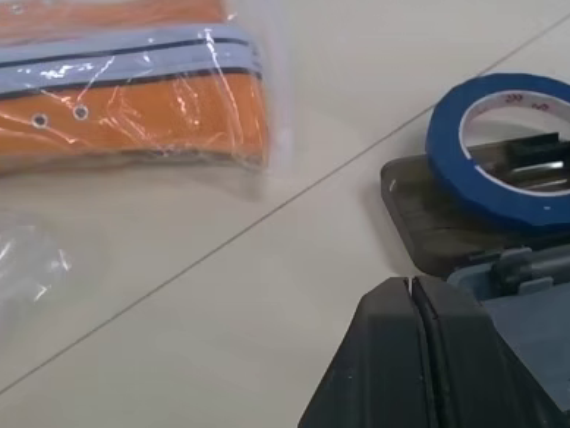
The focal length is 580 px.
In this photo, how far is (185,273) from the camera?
277 millimetres

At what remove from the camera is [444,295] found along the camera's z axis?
0.080 m

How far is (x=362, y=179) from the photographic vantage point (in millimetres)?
318

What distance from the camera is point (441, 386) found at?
0.063 meters

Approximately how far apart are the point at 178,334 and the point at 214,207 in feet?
0.277

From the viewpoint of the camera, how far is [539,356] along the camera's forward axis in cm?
20.4

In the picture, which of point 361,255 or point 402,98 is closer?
point 361,255

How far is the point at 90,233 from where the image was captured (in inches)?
12.05

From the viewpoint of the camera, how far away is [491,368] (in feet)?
0.213

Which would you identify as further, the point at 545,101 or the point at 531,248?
the point at 545,101

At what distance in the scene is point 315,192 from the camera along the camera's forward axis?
1.032 ft

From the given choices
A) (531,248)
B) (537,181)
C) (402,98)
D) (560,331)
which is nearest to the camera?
(560,331)

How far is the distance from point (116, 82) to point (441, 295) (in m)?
0.264

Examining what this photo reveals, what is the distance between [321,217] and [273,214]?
25mm

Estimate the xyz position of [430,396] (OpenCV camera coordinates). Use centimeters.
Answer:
(1.6, 2.1, 6.3)

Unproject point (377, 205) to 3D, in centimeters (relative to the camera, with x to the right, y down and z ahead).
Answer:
(4.8, -0.4, 30.1)

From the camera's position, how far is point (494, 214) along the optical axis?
26.6 centimetres

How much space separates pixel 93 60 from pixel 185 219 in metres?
0.091

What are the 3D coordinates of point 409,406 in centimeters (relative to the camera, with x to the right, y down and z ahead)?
(1.4, 2.1, 6.1)

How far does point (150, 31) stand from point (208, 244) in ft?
0.380

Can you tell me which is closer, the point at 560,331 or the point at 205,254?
the point at 560,331

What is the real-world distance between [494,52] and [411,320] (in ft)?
1.306

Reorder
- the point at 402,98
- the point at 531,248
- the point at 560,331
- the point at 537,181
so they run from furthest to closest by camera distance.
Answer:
the point at 402,98
the point at 537,181
the point at 531,248
the point at 560,331
